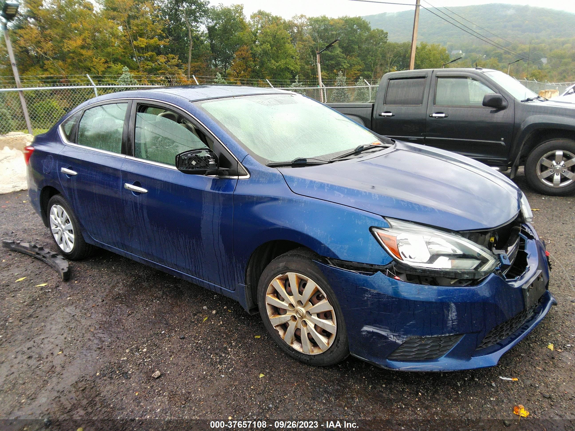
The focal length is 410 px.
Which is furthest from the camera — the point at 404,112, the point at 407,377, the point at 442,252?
the point at 404,112

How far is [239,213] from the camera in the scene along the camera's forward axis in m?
2.63

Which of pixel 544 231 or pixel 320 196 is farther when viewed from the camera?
pixel 544 231

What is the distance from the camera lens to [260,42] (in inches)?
2507

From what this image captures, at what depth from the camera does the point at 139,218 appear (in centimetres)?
327

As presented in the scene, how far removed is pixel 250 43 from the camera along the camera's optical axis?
63688mm

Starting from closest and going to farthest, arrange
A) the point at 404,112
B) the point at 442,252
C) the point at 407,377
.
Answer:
the point at 442,252, the point at 407,377, the point at 404,112

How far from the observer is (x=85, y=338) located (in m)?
3.03

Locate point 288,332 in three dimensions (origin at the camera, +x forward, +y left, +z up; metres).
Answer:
(2.59, -0.01, -0.73)

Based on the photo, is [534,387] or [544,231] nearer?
[534,387]

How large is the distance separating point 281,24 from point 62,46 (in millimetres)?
38667

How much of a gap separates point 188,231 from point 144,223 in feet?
1.64

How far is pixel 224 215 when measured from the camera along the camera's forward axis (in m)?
2.71

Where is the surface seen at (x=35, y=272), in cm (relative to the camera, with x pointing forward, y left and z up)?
(418, 254, -57)

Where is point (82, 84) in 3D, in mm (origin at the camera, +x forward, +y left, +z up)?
(29516, 14608, 9346)

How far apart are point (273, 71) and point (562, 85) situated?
124 feet

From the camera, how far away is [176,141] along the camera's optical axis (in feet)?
10.1

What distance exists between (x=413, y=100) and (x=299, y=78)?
64.2 metres

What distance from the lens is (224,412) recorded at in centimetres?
227

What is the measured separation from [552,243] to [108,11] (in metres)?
54.0

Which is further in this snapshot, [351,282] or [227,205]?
[227,205]

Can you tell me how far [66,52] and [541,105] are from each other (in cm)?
4582

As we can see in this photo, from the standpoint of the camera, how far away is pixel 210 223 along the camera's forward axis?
9.17ft
